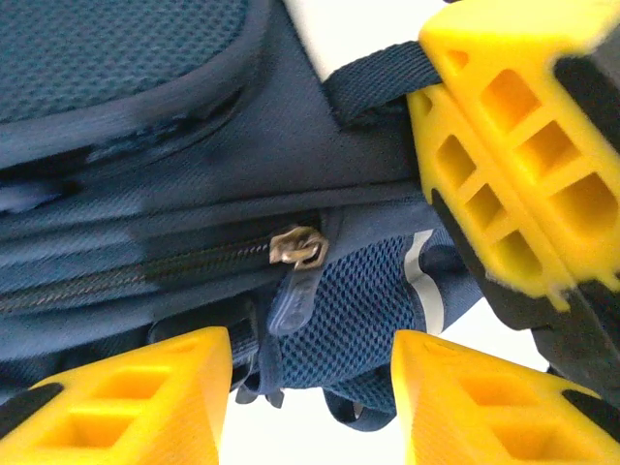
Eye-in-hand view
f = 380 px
> How much distance separates the camera from the spot at 379,214? Report lengths in millimetres. Format: JSON
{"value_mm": 102}
> Is it the case that the spot at 151,218 is closer to the camera than the spot at 290,451? Format: JSON
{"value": true}
> How far from the spot at 265,311 is the spot at 460,56? Report lengths in millimetres. Format: JSON
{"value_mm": 82}
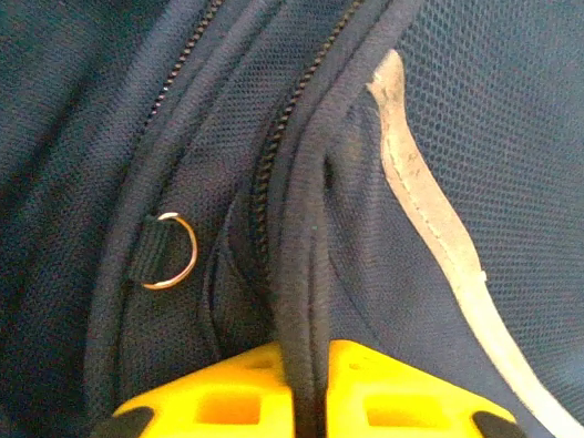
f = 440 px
> How much distance separates the camera from the spot at 427,235? Report lengths in millimetres. Format: JSON
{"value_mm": 114}
> Is it the case that the spot at 106,183 is closer to the camera than the spot at 514,253? Format: JSON
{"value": true}
> How far from the spot at 518,159 is the spot at 510,57? Report lengths in millimetres. Format: JSON
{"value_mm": 30}
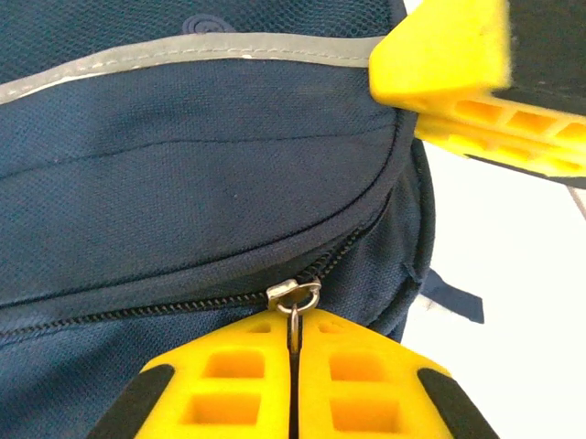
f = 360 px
> How much distance separates the camera from the spot at 38,163? Report lengths in millimetres. Format: JSON
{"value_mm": 81}
> How far from the spot at 321,341 is the spot at 125,105? Report lengths in millimetres. Format: JSON
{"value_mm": 68}
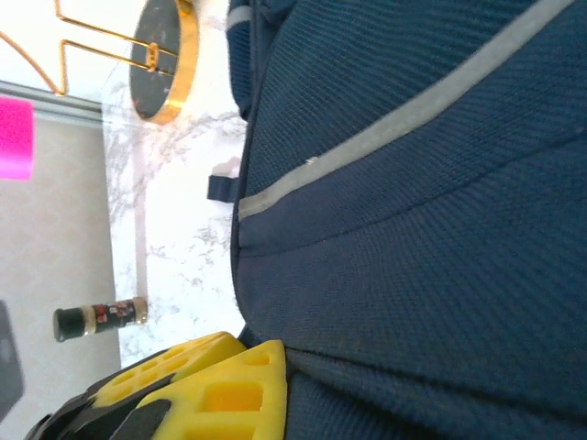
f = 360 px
> How much distance separates the camera from the spot at 248,390? Report lengths in millimetres. Format: JSON
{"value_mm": 71}
> How far from the spot at 26,108 is the spot at 156,224? Report lengths in millimetres. Format: JSON
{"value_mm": 187}
